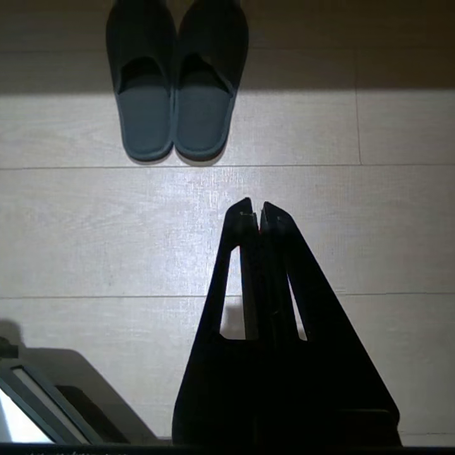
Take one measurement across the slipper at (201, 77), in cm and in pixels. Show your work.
Physical size ≈ 10.1 cm
Edges: (174, 72), (238, 84)
Size in the image = √((238 − 174)² + (84 − 72)²) = 65 px
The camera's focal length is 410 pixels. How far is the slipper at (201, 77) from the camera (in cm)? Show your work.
Distance from the camera = focal length × physical size / size in the image = 410 × 10.1 / 65 = 63.7 cm
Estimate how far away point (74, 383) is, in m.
0.581
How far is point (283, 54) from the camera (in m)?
0.654
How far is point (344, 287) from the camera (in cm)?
60.1
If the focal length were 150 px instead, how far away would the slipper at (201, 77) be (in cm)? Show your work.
Distance from the camera = focal length × physical size / size in the image = 150 × 10.1 / 65 = 23.3 cm
